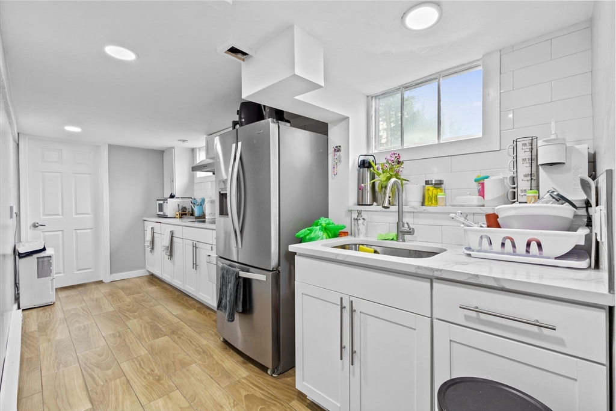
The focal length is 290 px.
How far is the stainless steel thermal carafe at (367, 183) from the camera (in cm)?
222.5
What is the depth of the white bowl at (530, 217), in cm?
122.3
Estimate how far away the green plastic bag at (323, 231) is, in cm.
213.7
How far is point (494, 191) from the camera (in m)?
1.603
